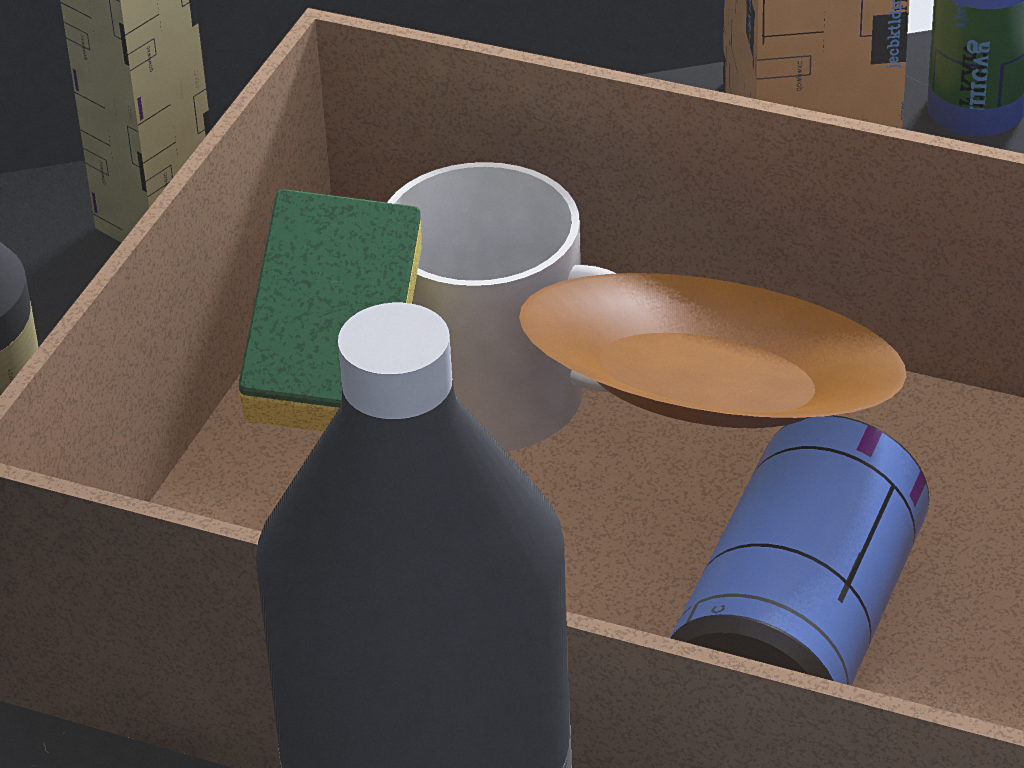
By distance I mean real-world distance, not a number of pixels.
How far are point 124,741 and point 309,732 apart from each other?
0.276 m

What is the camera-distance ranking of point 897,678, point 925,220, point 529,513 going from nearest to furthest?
point 529,513, point 897,678, point 925,220

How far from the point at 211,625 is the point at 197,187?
0.682 feet

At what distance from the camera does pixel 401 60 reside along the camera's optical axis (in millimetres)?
1290

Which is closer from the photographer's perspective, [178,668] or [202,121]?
[178,668]

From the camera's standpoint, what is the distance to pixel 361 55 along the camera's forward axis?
4.255 feet

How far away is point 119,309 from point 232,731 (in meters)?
0.170

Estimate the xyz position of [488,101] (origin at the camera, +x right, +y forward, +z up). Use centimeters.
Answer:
(-1.0, 128.6, 11.7)

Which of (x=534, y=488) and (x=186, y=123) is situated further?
(x=186, y=123)

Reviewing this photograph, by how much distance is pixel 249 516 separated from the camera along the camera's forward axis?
123.8cm

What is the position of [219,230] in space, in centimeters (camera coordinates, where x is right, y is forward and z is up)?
(-11.7, 125.1, 6.2)

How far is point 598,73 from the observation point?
1.257 metres

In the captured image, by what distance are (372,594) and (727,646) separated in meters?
0.274

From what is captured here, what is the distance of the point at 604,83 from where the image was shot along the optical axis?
4.123 feet

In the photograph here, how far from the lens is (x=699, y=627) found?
110.1cm

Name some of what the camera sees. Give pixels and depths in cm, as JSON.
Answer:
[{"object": "plate", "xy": [712, 349], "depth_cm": 119.5}, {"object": "sponge", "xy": [317, 295], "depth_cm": 117.3}]

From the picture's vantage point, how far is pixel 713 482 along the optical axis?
48.96 inches

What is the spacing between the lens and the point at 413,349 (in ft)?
2.734
